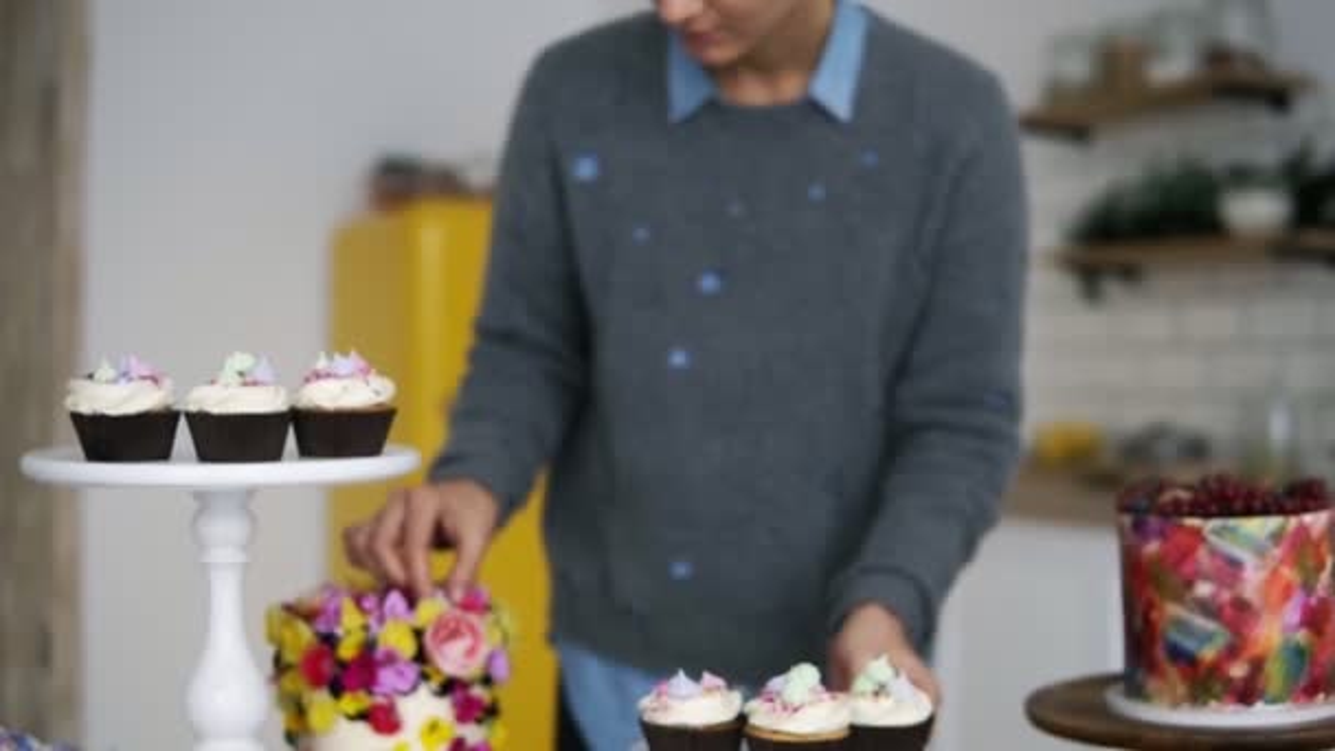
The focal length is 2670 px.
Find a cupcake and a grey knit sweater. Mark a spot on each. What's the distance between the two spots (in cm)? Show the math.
Cupcake: at (124, 411), depth ≈ 179.6 cm
Grey knit sweater: at (747, 345), depth ≈ 217.8 cm
Offset across the image ≈ 43.4 cm
Depth offset = 217.8 − 179.6 = 38.2 cm
Straight-line distance = √(offset across the image² + depth offset²) = √(43.4² + 38.2²) = 57.8 cm
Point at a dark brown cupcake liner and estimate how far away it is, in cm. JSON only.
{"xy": [126, 435], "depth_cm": 179.4}
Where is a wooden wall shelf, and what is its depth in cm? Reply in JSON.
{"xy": [1164, 99], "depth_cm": 434.4}
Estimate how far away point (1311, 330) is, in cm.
423.3
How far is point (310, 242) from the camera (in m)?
4.635
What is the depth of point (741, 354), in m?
2.177
